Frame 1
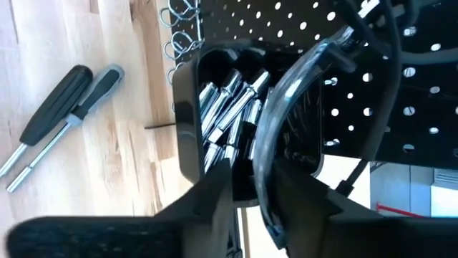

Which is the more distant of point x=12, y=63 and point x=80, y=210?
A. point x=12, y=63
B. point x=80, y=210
B
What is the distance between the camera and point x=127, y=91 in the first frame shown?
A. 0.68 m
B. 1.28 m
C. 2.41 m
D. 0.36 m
D
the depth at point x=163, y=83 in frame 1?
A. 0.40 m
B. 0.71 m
A
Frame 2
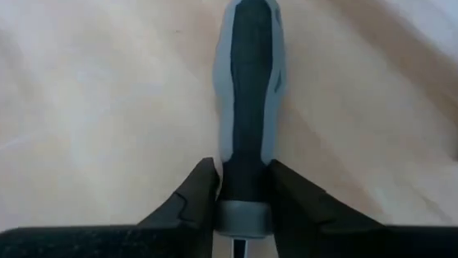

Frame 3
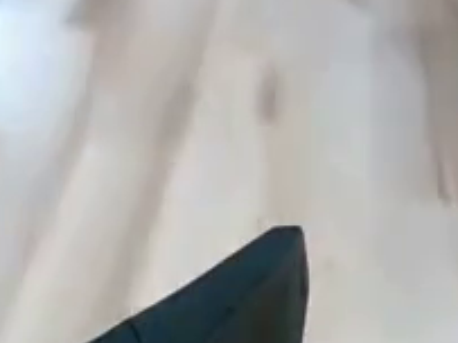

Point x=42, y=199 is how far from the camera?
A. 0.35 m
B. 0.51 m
A
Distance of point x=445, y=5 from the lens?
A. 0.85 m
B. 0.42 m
B
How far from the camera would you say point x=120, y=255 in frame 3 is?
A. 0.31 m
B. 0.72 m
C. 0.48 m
A
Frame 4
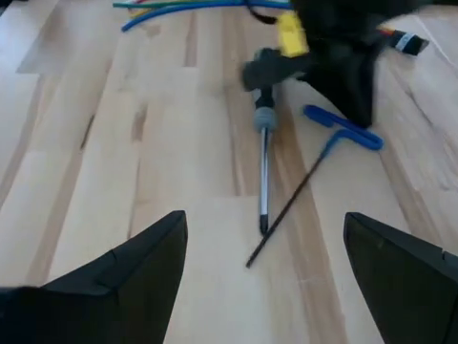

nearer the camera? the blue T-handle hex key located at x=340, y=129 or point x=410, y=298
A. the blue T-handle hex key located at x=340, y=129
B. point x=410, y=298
B
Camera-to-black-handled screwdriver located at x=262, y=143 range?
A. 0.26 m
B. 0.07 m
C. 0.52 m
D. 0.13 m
A
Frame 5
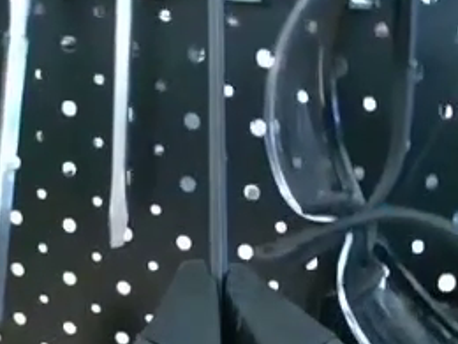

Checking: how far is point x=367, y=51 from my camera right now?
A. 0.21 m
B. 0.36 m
A
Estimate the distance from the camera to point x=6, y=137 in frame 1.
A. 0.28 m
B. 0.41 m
A
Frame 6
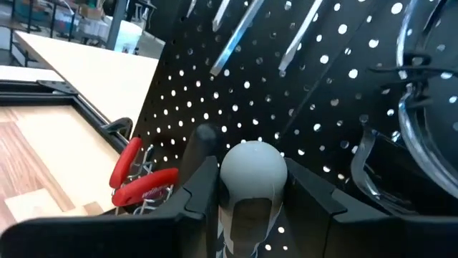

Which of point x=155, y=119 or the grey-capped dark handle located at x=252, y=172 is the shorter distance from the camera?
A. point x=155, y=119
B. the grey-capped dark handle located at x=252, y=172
B
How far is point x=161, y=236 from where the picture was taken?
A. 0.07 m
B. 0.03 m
B
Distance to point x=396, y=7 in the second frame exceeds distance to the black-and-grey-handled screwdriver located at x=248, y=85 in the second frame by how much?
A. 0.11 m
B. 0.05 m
B
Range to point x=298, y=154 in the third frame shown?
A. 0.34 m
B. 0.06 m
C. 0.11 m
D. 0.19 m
A
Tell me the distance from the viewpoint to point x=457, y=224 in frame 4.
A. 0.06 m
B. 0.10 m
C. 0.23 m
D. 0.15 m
C
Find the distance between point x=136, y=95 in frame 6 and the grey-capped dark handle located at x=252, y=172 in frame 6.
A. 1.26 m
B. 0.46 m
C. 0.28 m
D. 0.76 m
D
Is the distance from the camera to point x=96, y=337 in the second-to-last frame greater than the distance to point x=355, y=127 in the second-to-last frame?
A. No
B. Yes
B
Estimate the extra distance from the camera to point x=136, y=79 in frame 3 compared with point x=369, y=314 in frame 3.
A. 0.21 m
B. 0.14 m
B
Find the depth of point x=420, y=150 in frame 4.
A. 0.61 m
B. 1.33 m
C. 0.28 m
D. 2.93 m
C
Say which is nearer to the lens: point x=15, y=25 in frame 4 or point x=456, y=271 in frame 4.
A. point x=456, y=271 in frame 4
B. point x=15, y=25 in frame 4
A
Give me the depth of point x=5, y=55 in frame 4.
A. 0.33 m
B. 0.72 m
A
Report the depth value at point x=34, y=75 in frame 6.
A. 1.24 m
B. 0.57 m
B
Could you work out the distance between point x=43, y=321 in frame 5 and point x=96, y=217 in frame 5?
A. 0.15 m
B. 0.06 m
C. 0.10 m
B
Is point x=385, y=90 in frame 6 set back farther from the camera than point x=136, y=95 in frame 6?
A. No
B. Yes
A
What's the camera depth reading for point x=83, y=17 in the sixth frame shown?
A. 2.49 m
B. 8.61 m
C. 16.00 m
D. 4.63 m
A
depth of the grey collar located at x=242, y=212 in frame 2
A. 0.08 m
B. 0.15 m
A
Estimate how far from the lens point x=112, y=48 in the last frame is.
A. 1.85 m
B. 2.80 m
B
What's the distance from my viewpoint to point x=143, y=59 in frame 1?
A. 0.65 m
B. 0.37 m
B
